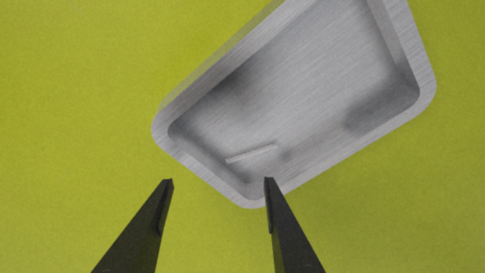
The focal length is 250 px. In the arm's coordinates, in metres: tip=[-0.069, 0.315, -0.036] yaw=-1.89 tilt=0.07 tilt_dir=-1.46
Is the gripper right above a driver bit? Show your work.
Driver bit: at (251, 153)
Where the gripper would land: (218, 147)
Error right in the picture ≈ 0.018 m
Error up in the picture ≈ -0.004 m
Picture right, in the arm's axes = (cos(yaw), sin(yaw)) = (cos(-1.89), sin(-1.89)) = (-0.314, -0.949)
Picture up, in the arm's axes = (-sin(yaw), cos(yaw)) = (0.949, -0.314)
Move = error right × picture right + error up × picture up = 0.018 × (-0.314, -0.949) + (-0.004) × (0.949, -0.314) = (-0.009, -0.016) m
New position = tip + move = (-0.069, 0.315) + (-0.009, -0.016) = (-0.078, 0.299) m
Length of the move = √((-0.009)² + (-0.016)²) = 0.018 m
Lined up (within 0.02 m)? 0.018 < 0.02, so yes
